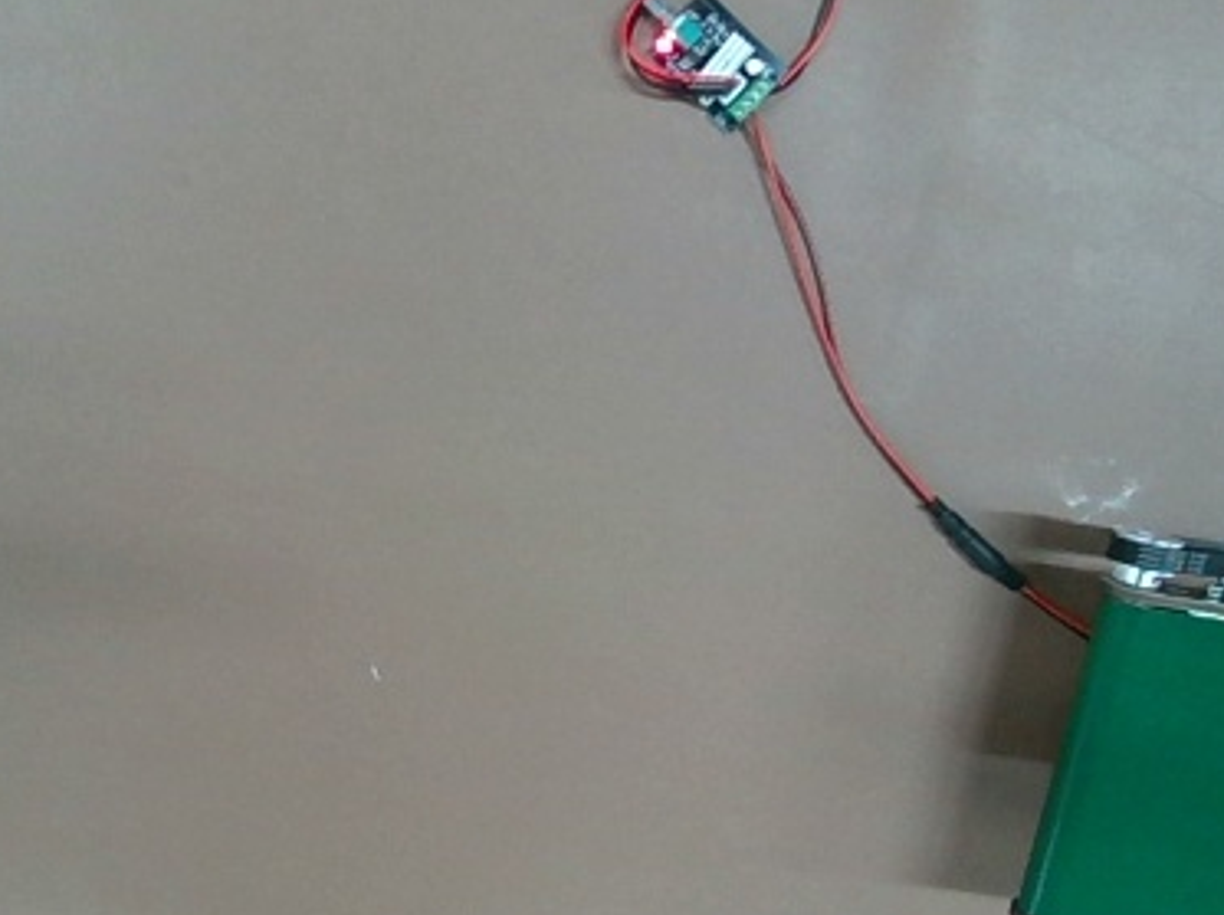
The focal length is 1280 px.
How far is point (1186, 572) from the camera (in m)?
0.52
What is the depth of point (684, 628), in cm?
58.9
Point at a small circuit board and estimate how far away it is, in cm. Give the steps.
Location: (703, 40)
Endpoints: (674, 18), (760, 103)
Span in the image = √((760 - 674)² + (103 - 18)²) = 121 px
True span ≈ 5.0 cm
Distance from the camera = focal length × true span / span in the image = 1280 × 5.0 / 121 = 52.9 cm
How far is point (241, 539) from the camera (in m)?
0.58
